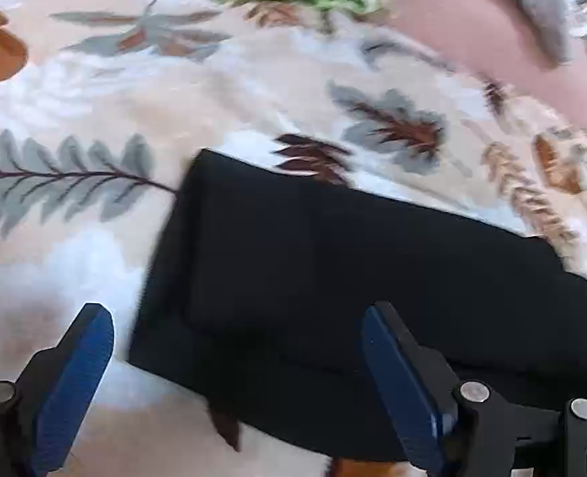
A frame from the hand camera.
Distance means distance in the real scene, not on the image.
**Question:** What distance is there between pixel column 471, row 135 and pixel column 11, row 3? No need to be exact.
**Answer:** That's roughly 19 in.

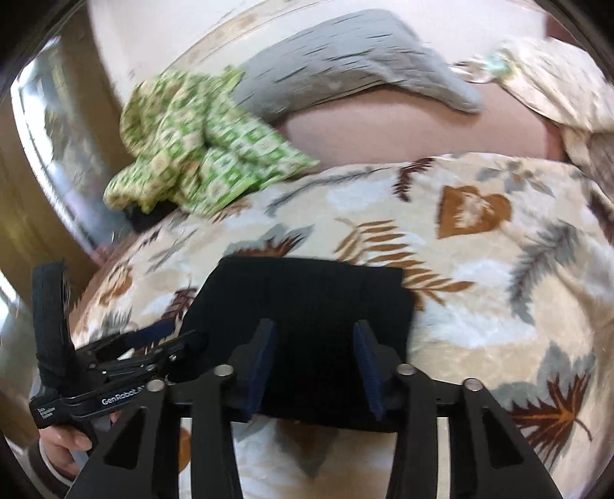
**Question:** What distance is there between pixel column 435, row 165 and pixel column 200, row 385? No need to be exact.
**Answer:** That's roughly 18 in.

